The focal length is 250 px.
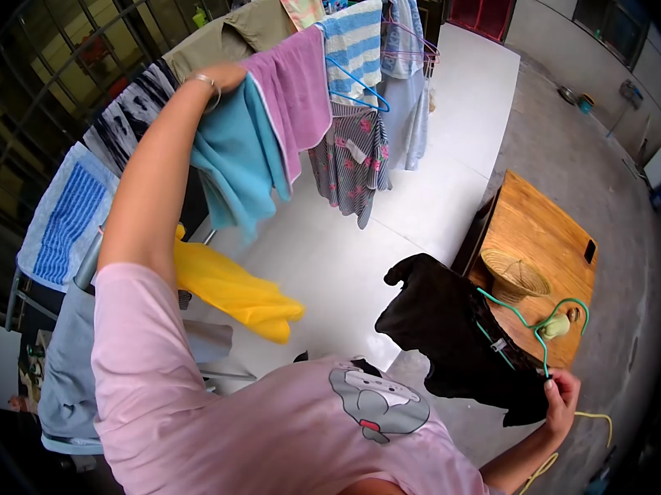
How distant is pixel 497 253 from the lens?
3.480ft

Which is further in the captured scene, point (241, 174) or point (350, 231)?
point (350, 231)

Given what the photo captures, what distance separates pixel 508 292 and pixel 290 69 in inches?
44.71

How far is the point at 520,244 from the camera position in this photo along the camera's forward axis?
3.553ft

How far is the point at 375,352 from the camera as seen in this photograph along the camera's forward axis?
1.596m

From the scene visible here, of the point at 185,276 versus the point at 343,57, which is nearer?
the point at 185,276

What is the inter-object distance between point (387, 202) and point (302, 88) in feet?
4.332

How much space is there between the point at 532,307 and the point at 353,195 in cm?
104.4

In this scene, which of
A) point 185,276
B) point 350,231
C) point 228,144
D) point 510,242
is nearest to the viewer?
point 228,144

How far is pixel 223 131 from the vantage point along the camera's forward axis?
0.368 meters

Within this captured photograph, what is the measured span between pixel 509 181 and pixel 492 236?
37.3 centimetres

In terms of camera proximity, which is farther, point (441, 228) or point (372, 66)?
point (441, 228)

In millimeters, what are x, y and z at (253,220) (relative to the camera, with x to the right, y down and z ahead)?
(-177, -62, 564)

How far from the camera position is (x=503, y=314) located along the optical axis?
3.324 ft

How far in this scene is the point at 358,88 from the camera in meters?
0.690

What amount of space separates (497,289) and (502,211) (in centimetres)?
44.2

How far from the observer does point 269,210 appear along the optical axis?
0.598m

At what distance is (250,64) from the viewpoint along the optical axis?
348 millimetres

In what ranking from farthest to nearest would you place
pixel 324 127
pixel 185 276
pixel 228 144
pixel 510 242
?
pixel 510 242, pixel 324 127, pixel 185 276, pixel 228 144

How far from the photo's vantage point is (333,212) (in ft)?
5.475

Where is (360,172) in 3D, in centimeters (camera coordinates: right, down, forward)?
(10.2, -25.0, 81.8)

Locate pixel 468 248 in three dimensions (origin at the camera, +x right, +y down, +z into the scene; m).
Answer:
(0.843, 0.012, 1.393)

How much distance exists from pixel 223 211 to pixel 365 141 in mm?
433
